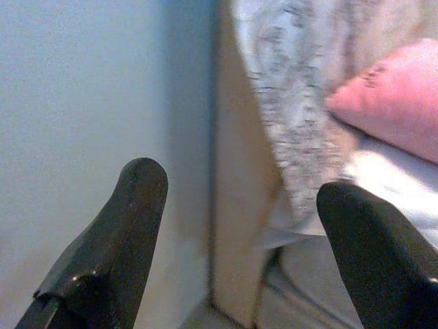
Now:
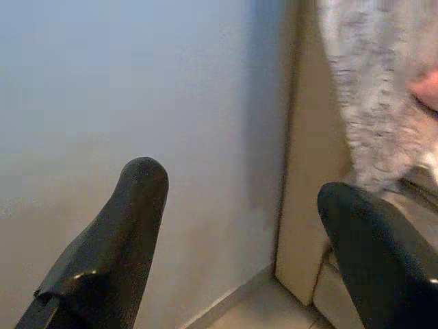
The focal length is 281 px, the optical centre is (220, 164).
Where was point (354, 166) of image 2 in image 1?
[287, 187]
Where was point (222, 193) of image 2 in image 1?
hidden
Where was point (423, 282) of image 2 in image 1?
on the gripper
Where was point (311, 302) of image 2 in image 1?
[254, 325]
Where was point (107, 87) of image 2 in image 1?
out of view
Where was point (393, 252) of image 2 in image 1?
on the gripper
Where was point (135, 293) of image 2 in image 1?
on the gripper
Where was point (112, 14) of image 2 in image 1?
out of view
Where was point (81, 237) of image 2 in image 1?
on the gripper
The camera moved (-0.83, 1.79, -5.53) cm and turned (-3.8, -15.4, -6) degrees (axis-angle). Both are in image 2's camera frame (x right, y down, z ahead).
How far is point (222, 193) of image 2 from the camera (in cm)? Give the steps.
Same point in image 1: hidden, so can't triangulate
Depth by eye ~ 53.1 cm
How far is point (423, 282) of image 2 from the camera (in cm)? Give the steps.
Same point in image 1: it moves with the camera, so can't triangulate
Depth by eye ~ 5.7 cm
